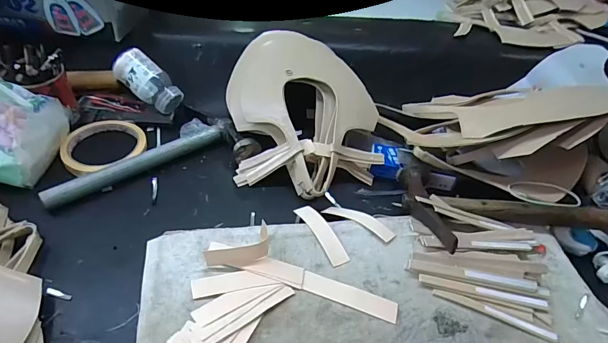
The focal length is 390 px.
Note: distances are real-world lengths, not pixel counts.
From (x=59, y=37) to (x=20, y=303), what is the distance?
35.3 cm

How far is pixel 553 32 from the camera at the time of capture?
2.195 ft

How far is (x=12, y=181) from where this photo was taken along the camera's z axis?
1.341 ft

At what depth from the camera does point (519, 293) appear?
34.5 centimetres

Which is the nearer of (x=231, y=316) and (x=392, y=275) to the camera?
(x=231, y=316)

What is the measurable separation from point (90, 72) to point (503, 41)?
63.0 cm

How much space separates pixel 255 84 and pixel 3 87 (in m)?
0.263

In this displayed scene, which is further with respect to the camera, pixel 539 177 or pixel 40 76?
pixel 539 177

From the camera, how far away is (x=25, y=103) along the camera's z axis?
40.1 cm

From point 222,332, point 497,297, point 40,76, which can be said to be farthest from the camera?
point 40,76

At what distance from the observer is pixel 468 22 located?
0.667 meters

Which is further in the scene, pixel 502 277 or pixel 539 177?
pixel 539 177

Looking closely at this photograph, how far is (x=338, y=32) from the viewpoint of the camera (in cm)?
62.9

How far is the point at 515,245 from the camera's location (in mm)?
382

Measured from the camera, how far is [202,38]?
1.873ft

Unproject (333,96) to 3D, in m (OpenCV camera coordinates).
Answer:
(0.038, -0.098, 0.503)

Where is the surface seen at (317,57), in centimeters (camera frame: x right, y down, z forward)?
(1.9, -15.9, 54.0)

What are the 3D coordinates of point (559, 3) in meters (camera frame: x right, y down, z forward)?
(0.457, -0.300, 0.689)

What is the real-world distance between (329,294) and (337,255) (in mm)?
42

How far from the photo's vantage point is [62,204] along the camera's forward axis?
0.399m

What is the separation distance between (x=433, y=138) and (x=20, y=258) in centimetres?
45.7

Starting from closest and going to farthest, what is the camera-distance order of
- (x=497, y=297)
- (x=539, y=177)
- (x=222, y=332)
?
(x=222, y=332) < (x=497, y=297) < (x=539, y=177)

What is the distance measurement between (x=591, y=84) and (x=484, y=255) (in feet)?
1.371
